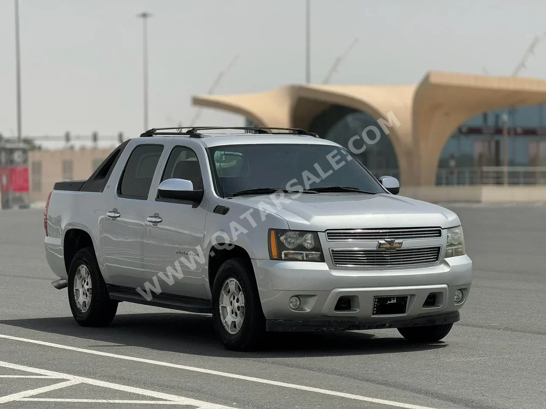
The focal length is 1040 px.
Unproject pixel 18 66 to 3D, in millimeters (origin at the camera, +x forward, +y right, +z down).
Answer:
(63844, -15696, -8520)

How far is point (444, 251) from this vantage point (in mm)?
8805

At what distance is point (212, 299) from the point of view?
29.3 feet

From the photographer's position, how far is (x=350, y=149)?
7056cm

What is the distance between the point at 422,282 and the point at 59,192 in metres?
4.67

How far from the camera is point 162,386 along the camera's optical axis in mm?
7125

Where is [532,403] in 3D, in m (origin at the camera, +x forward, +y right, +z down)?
(6.65, 1.66, 1.28)

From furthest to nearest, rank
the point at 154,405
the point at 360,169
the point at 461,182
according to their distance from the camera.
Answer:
1. the point at 461,182
2. the point at 360,169
3. the point at 154,405

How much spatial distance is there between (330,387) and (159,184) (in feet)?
11.3

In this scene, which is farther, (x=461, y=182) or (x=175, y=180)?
(x=461, y=182)

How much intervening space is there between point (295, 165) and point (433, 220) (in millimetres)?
1582

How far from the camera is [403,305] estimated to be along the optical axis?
8.56 metres

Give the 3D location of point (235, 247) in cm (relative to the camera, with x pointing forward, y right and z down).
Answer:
(881, -32, 36)

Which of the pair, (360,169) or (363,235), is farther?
(360,169)

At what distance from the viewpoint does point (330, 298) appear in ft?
27.2

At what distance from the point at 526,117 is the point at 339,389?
6739 centimetres

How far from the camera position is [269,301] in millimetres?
8352

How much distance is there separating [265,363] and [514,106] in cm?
4913

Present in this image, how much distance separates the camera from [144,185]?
10.2 metres

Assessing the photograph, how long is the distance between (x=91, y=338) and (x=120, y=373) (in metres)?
2.08

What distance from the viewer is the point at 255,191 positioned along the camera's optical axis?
9.27 meters

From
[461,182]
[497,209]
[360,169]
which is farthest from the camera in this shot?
[461,182]

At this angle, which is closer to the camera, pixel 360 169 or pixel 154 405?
pixel 154 405
